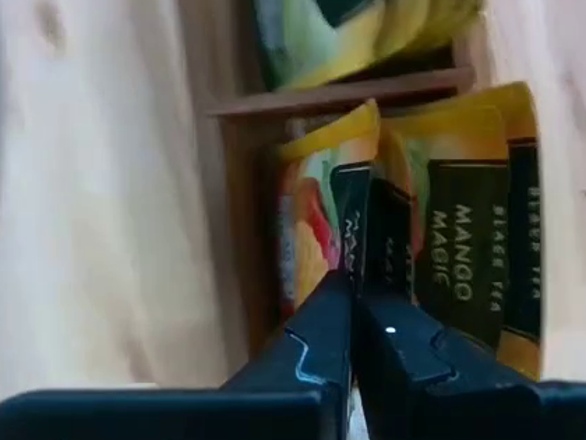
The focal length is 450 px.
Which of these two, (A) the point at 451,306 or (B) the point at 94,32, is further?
(B) the point at 94,32

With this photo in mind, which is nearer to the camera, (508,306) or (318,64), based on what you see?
(508,306)

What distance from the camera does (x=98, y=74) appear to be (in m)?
0.184

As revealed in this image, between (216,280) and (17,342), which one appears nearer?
(216,280)

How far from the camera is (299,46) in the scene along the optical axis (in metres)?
0.122

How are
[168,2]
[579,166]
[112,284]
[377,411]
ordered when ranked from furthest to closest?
1. [112,284]
2. [168,2]
3. [579,166]
4. [377,411]

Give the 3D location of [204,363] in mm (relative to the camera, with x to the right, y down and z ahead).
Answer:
(-37, 61, 193)

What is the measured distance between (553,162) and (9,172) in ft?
0.713

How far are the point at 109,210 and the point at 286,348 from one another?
147mm

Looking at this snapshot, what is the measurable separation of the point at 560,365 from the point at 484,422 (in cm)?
14.6

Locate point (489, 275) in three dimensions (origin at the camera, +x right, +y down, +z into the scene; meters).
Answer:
(0.043, 0.012, 0.098)

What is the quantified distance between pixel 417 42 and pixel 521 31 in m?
0.071

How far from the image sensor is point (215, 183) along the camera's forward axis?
18.0 cm

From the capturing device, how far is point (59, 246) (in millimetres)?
200

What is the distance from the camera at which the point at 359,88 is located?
0.377ft

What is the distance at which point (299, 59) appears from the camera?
12.3 centimetres

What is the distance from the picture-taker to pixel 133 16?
6.96 inches

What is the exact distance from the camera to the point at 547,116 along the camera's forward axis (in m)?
0.150

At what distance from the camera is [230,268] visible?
0.184 m

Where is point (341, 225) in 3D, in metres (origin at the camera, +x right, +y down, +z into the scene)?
(0.012, 0.001, 0.109)

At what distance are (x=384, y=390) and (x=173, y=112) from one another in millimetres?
140

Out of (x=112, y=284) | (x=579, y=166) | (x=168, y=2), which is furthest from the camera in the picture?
(x=112, y=284)
